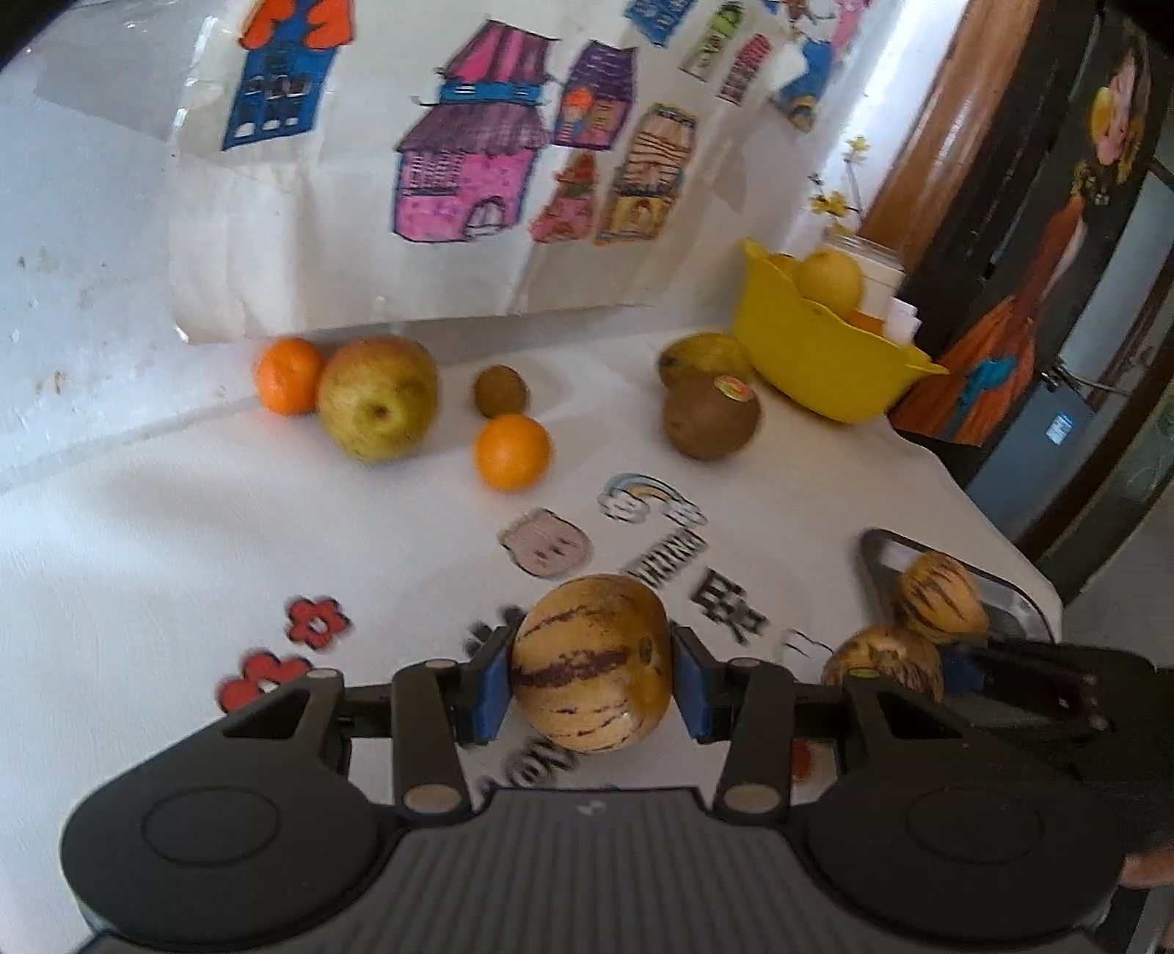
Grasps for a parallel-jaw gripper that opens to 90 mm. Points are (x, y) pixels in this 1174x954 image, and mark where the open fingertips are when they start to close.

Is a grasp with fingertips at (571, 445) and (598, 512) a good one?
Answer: No

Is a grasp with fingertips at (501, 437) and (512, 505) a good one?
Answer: Yes

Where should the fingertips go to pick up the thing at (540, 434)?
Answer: [[458, 477], [555, 468]]

